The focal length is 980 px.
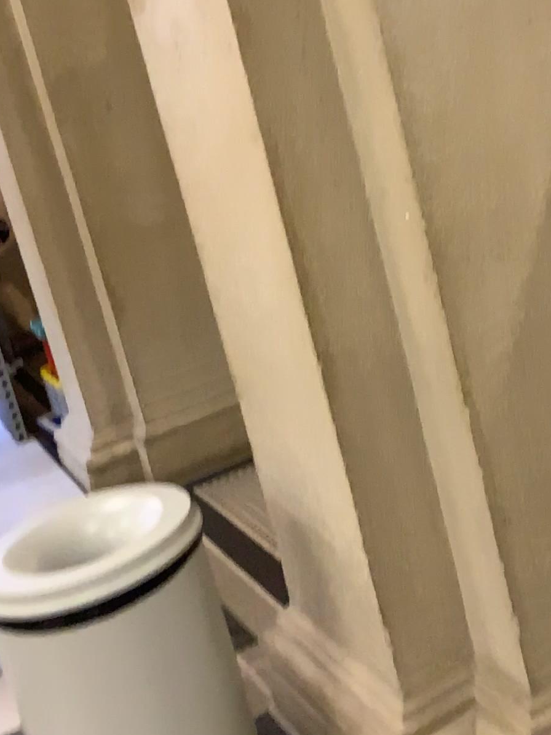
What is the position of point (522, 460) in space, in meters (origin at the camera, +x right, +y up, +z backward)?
(0.46, -0.18, -1.84)

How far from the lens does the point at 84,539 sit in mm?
2112

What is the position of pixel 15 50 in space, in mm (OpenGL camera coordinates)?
(-1071, 1301, -4016)

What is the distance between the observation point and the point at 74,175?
13.5 ft

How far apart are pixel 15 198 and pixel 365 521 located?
2.84 meters

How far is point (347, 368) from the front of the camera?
6.11ft

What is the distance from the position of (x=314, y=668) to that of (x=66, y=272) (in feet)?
8.18

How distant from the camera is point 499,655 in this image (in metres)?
1.92

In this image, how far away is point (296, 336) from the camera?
1860mm

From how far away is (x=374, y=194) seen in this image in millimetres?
1786

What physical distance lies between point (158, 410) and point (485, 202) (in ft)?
9.03

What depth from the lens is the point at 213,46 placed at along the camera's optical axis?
1.76 m

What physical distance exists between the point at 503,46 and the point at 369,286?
19.9 inches

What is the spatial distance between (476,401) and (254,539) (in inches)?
72.0

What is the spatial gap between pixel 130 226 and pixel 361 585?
257cm

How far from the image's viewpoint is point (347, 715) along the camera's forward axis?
2.16 meters

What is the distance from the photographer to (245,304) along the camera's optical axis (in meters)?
2.06

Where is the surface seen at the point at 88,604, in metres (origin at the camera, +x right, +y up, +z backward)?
(-0.34, -0.43, -1.87)
